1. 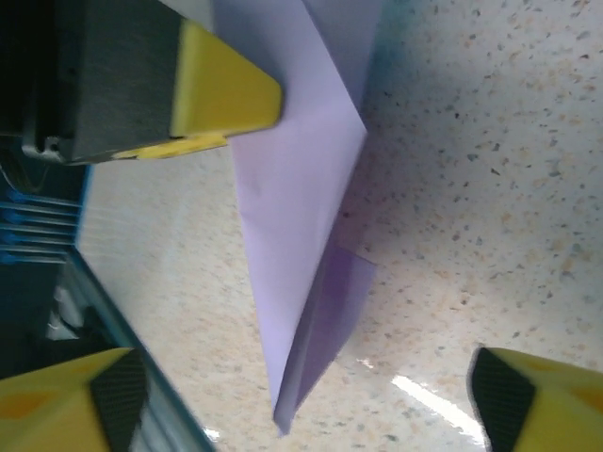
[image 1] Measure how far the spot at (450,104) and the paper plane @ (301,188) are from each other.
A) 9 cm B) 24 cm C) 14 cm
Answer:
A) 9 cm
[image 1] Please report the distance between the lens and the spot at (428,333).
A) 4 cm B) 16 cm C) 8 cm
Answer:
B) 16 cm
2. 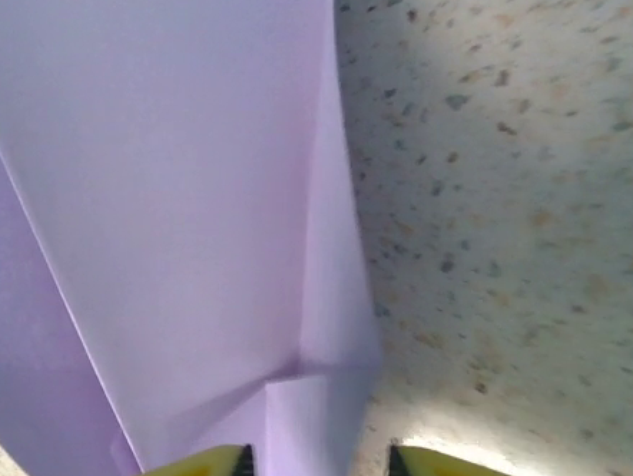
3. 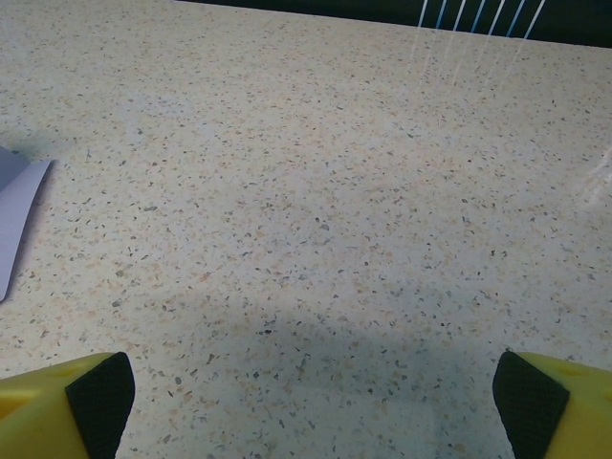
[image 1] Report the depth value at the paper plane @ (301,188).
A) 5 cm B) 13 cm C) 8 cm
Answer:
B) 13 cm
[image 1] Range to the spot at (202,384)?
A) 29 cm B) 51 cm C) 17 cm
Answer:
A) 29 cm
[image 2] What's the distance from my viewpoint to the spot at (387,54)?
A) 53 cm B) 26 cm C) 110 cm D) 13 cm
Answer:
D) 13 cm
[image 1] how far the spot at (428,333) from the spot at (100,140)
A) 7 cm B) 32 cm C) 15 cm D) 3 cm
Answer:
C) 15 cm
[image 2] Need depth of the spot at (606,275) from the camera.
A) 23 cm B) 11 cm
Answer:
B) 11 cm
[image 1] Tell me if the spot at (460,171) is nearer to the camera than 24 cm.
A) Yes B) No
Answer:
A) Yes
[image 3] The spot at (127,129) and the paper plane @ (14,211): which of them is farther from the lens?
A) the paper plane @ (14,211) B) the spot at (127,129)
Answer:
B) the spot at (127,129)
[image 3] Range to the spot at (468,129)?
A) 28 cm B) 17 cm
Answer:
A) 28 cm
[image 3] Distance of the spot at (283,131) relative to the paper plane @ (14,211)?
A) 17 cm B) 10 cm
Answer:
A) 17 cm
